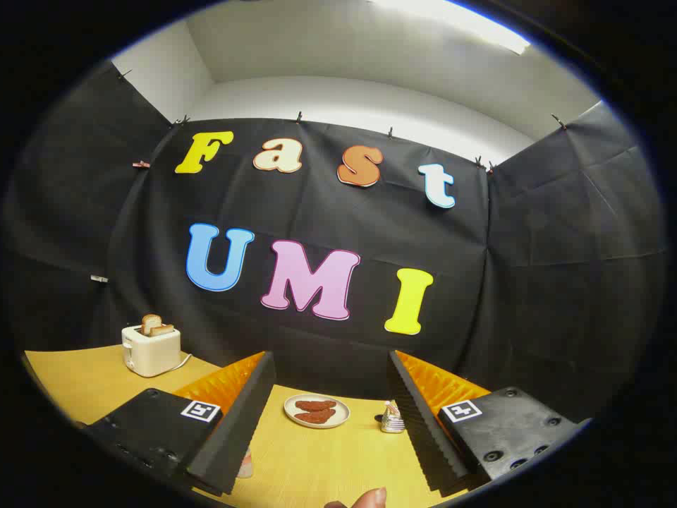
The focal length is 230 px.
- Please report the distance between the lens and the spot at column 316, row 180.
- 99 centimeters.
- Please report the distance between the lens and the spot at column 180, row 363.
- 62 centimeters.
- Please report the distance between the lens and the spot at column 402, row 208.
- 97 centimeters.
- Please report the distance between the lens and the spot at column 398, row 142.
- 107 centimeters.
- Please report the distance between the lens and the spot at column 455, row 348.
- 83 centimeters.
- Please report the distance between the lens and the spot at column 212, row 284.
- 87 centimeters.
